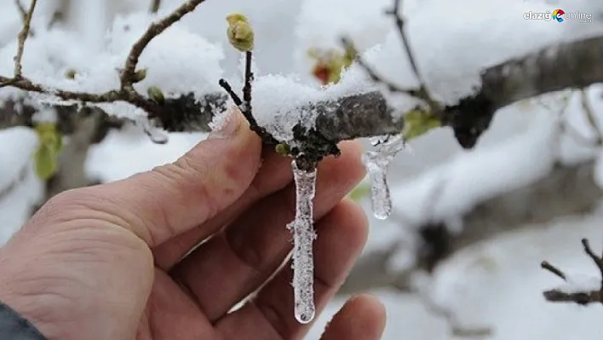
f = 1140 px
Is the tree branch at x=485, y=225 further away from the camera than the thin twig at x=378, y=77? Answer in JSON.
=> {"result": true}
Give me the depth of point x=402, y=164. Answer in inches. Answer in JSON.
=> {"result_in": 36.4}
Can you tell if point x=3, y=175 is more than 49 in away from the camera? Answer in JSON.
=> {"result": false}
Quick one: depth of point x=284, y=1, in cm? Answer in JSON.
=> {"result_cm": 88.8}
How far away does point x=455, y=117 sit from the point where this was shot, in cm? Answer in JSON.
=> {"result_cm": 37.3}
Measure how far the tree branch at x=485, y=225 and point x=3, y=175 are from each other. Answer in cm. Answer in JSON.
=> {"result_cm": 31.1}
